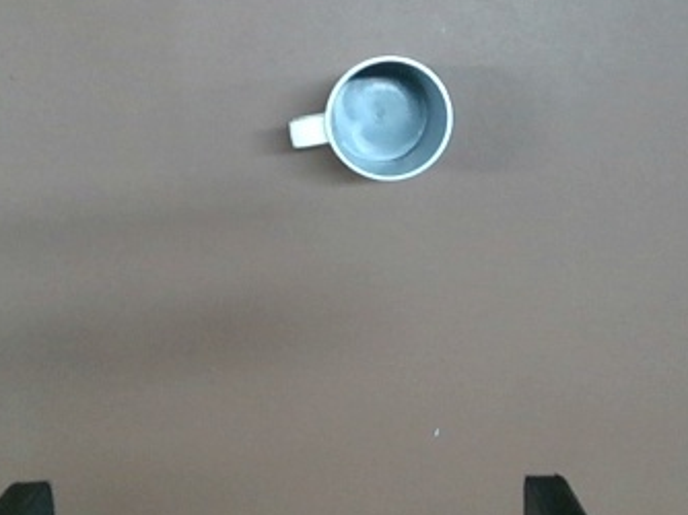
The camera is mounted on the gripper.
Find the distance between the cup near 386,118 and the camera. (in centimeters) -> Around 60.4 cm.
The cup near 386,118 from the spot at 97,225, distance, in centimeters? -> Estimated: 24.0 cm.
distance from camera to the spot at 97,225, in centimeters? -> Maybe 62.4 cm.
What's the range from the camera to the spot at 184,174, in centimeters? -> Roughly 61.6 cm.
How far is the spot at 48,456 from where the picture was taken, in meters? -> I'd estimate 0.665 m.
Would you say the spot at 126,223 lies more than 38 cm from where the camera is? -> Yes.
